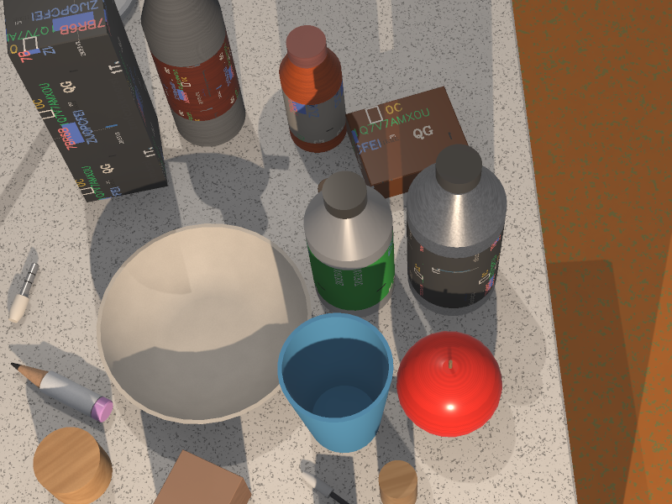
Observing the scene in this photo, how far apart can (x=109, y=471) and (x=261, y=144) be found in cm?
29.7

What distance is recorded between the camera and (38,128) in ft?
3.26

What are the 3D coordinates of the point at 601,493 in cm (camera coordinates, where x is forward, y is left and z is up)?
(176.6, -40.3, -36.6)

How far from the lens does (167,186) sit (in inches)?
37.77

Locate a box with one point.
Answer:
(402, 139)

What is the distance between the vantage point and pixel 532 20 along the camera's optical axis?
2156 millimetres

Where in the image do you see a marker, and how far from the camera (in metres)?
(68,392), 0.868 metres

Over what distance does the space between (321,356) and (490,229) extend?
15.0 cm

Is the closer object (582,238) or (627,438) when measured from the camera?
(627,438)

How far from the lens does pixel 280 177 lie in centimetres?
95.7

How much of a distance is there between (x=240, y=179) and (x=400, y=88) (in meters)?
0.16

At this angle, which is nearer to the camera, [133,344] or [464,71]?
[133,344]

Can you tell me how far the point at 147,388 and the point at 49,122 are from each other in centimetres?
20.8

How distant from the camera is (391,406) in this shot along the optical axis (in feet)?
2.84

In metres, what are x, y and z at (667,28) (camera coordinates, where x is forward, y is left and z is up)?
(2.130, -0.605, 0.409)

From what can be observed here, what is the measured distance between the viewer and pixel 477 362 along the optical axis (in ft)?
2.65

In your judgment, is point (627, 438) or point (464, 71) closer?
point (464, 71)

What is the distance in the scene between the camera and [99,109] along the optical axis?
2.779ft

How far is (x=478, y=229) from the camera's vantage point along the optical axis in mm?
782
